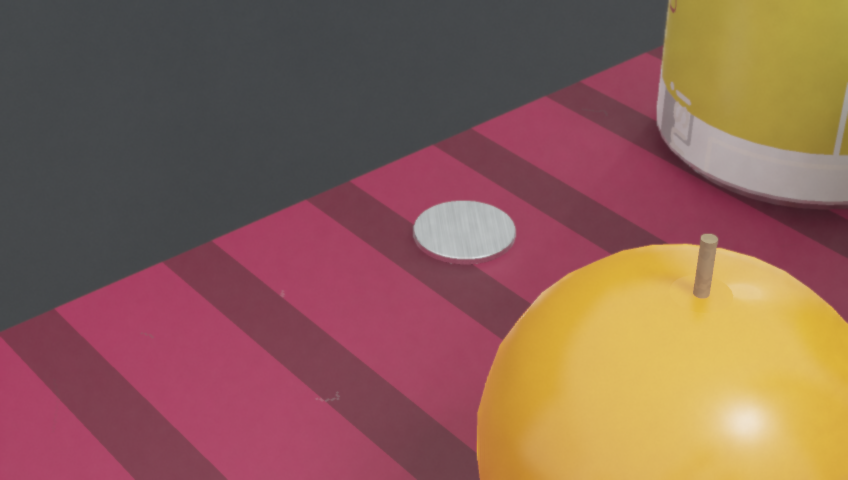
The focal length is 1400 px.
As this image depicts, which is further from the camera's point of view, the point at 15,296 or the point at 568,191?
the point at 15,296

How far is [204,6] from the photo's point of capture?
2.008ft

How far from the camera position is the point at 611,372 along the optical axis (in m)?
0.20

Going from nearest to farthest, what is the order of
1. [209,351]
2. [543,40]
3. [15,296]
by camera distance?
[209,351] → [15,296] → [543,40]

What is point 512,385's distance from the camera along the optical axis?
21.6 cm

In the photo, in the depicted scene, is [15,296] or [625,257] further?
[15,296]

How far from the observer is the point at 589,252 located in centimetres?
32.6

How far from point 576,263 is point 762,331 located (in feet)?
0.39

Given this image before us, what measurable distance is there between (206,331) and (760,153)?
0.14m

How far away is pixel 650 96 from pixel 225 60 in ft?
0.96

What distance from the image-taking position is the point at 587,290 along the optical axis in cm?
21.8

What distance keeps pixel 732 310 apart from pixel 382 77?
50.8 cm

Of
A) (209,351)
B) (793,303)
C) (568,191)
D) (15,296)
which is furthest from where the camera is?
(15,296)

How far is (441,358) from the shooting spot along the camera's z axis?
0.29 metres

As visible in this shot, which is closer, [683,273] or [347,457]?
[683,273]

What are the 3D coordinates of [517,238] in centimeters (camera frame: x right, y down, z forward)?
(2.2, 0.0, 33.1)

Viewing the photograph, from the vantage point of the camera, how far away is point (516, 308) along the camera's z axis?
0.31 m

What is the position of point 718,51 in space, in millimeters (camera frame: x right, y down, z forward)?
(69, -44, 328)

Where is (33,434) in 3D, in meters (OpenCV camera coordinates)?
(-0.077, 0.038, 0.275)

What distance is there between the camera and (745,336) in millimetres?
205

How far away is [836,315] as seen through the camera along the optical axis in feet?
0.72

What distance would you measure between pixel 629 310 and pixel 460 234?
0.397ft
